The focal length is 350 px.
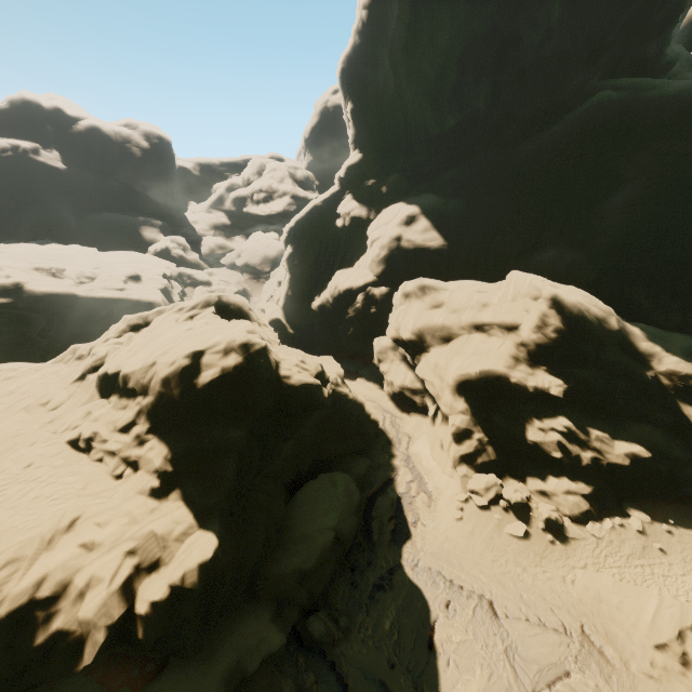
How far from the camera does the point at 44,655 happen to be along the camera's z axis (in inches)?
376

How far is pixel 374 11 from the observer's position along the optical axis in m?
36.5

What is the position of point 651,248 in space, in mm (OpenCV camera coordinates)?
(23229, -7442, 26312)

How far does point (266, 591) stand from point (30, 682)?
7093 mm

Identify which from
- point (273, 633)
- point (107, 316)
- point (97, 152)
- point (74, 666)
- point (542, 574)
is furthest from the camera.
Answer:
point (97, 152)

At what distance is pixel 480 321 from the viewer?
77.0 feet

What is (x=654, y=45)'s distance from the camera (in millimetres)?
34562

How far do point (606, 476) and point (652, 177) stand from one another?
23357 mm

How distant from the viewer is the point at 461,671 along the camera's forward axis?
40.0 feet

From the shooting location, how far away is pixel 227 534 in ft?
40.4

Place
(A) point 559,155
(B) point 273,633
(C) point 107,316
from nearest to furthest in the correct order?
(B) point 273,633
(A) point 559,155
(C) point 107,316

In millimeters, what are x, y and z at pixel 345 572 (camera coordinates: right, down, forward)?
(-25, 10460, 15977)

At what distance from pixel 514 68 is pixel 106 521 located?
47273 mm

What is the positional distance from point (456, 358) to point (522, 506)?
887 cm

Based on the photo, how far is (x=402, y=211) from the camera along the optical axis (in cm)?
3584

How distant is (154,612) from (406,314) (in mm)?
21667

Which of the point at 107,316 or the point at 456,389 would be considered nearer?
the point at 456,389

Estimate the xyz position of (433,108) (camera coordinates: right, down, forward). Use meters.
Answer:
(9.90, -26.99, 39.34)

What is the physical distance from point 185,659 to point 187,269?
6016 centimetres

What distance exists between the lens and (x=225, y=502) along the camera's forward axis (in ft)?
42.8

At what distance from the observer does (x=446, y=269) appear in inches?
1325

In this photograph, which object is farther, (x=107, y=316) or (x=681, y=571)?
(x=107, y=316)

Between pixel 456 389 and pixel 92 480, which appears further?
pixel 456 389
